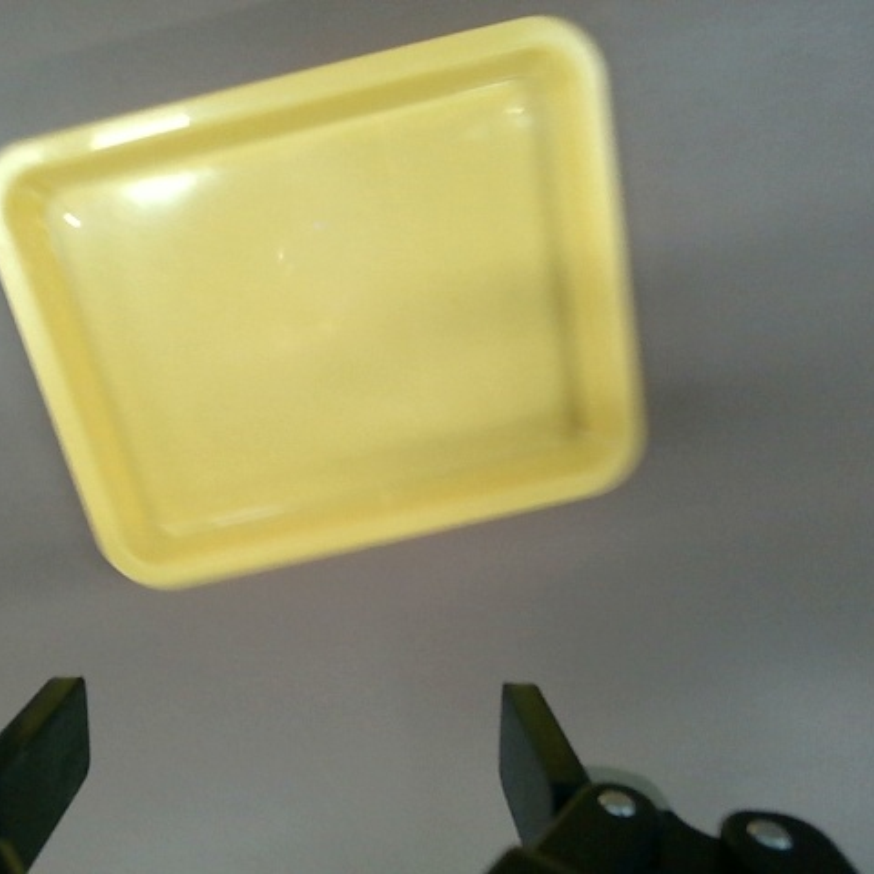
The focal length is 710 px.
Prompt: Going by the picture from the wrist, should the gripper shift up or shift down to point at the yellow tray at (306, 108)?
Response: up

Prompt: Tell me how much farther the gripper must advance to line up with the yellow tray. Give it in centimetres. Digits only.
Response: 23.2

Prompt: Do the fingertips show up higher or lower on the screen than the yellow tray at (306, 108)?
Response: lower

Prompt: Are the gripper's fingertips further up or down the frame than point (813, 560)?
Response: down

